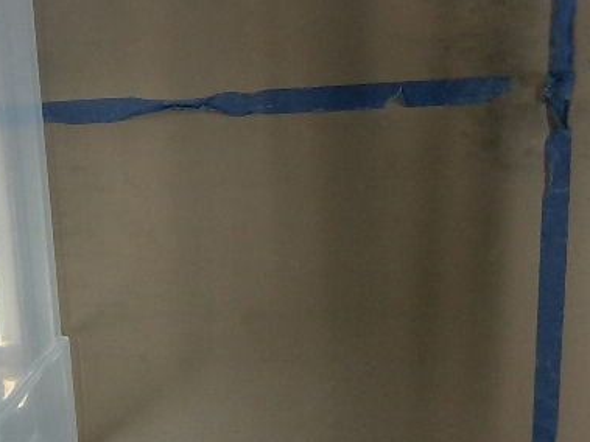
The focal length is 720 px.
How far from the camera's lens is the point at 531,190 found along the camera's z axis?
29.1 cm

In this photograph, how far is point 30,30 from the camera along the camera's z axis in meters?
0.290

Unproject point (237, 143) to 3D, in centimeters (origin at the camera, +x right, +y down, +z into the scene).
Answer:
(-2.4, -3.2, 29.6)

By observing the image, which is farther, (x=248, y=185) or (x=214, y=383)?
(x=214, y=383)

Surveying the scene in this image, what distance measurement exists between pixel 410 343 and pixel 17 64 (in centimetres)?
20.2

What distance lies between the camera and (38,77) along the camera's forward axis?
295 mm

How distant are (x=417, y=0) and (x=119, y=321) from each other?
18.5 cm

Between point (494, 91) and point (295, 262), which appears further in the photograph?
point (295, 262)

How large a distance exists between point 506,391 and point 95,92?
0.702ft

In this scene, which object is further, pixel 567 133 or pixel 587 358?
pixel 587 358

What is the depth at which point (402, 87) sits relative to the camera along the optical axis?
0.285 m

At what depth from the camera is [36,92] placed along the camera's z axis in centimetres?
29.6

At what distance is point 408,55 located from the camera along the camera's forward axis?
0.282 m

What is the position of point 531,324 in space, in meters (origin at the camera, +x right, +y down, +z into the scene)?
(0.097, 0.043, 0.304)

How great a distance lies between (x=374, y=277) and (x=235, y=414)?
0.297 ft

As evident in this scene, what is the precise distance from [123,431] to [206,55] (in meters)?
0.178

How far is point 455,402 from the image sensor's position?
0.316m

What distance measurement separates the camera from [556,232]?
0.966 feet

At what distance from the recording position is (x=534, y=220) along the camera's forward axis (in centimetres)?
29.4

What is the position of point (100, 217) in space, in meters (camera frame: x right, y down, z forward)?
(-0.085, -0.002, 0.308)

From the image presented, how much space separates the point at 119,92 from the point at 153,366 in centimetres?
12.4
